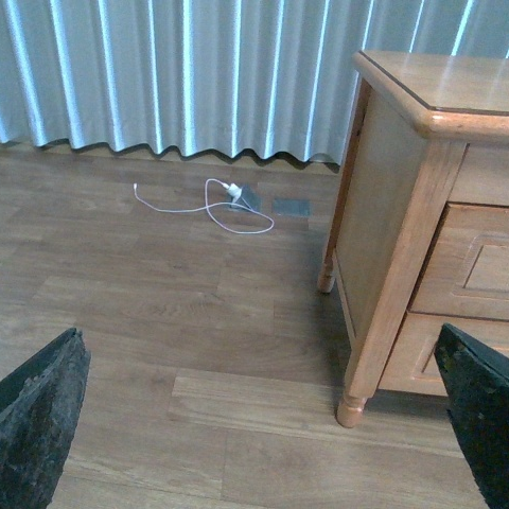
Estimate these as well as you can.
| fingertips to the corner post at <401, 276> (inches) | 17.4 |
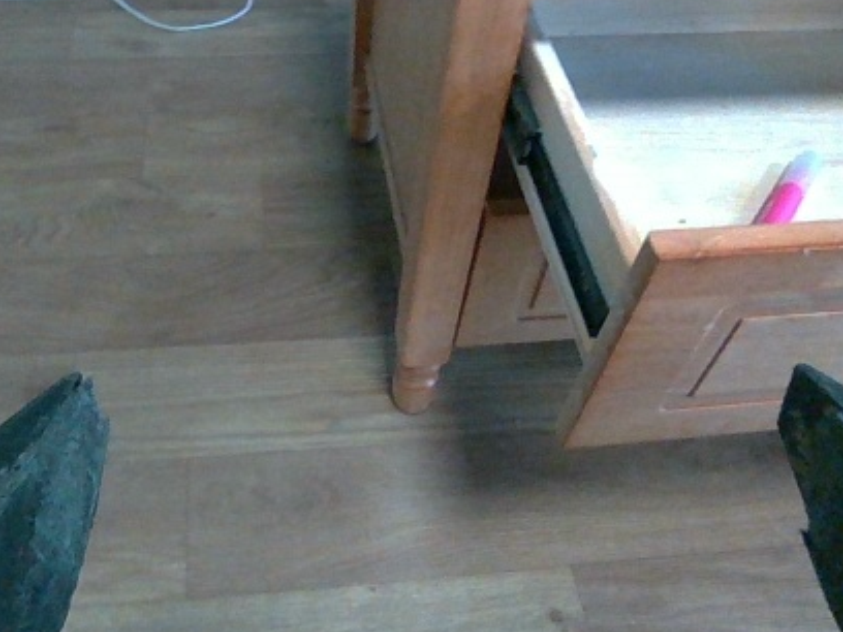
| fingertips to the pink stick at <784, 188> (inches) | 16.9 |
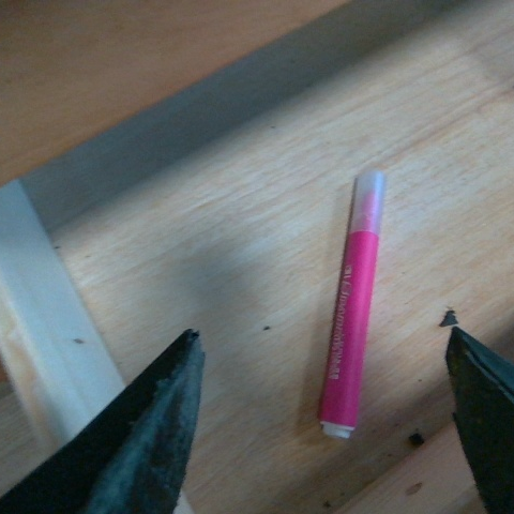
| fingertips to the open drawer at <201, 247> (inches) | 5.3 |
